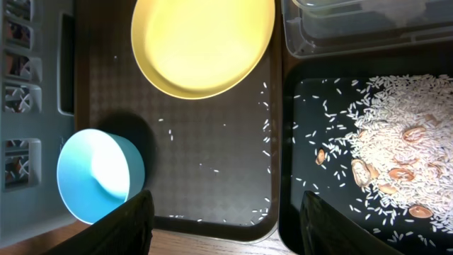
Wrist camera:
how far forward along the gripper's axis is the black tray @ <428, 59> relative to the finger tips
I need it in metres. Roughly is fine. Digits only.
0.15
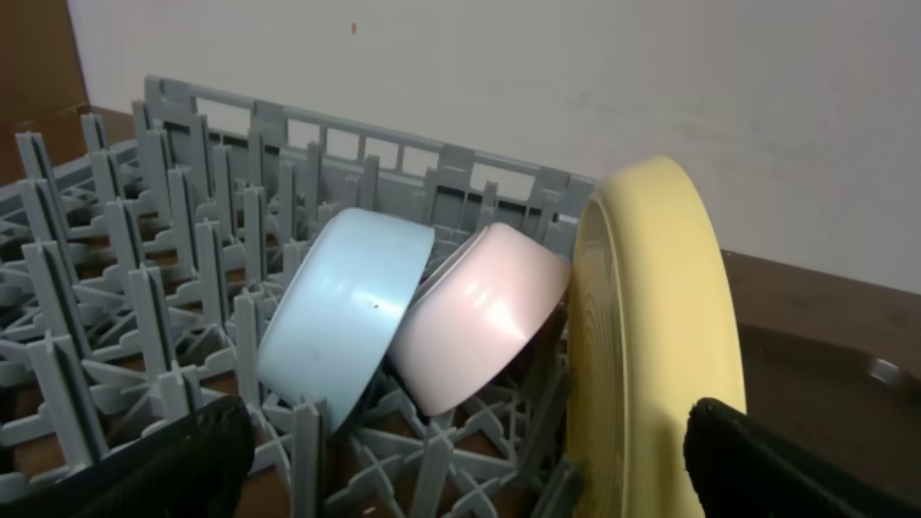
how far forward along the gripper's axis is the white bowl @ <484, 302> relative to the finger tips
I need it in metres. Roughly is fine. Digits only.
0.13
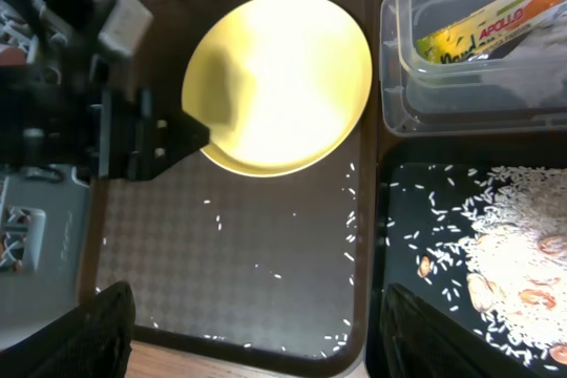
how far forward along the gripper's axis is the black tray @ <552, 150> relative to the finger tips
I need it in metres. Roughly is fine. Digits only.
0.17
